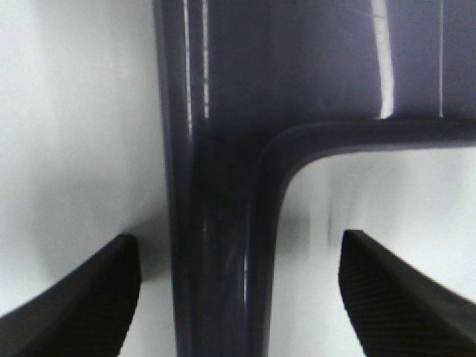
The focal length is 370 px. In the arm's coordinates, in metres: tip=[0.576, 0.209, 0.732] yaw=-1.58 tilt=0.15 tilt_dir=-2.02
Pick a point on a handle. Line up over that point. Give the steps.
Handle: at (215, 252)
Where the gripper would land: (234, 249)
Offset right in the picture ≈ -0.006 m
Offset up in the picture ≈ -0.001 m
Picture right, in the arm's axes = (cos(yaw), sin(yaw)) = (cos(-1.58), sin(-1.58)) = (-0.009, -1.000)
Picture up, in the arm's axes = (-sin(yaw), cos(yaw)) = (1.000, -0.009)
Move = offset right × picture right + offset up × picture up = -0.006 × (-0.009, -1.000) + (-0.001) × (1.000, -0.009) = (-0.001, 0.006) m
Goal = tip + move = (0.576, 0.209) + (-0.001, 0.006) = (0.575, 0.215) m
Length of the move = √((-0.001)² + 0.006²) = 0.006 m
Already lined up (within 0.02 m)? 0.006 < 0.02, so yes
